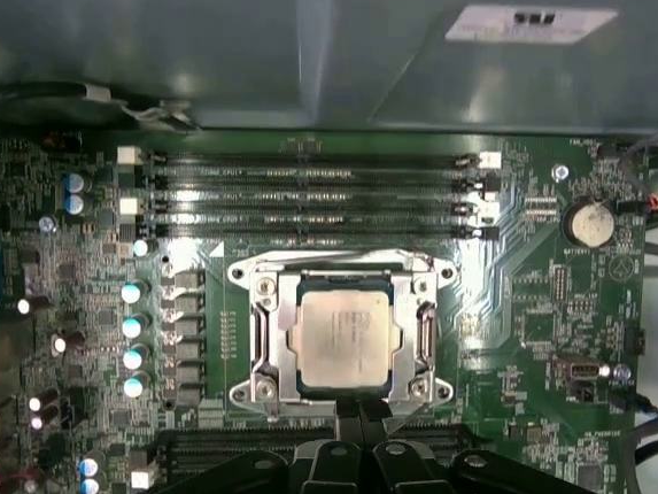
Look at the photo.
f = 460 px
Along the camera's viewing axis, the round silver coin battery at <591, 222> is 0.205 m out.
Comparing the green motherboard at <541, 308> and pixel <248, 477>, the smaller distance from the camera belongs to pixel <248, 477>.
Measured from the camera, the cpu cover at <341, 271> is 0.201 m away.
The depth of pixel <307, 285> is 0.200 m.
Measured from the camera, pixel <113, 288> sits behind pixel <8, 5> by 0.106 m.
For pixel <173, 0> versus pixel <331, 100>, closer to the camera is pixel <173, 0>.
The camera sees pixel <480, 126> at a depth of 0.196 m.
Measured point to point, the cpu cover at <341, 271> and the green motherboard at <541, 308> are 0.096 m apart.
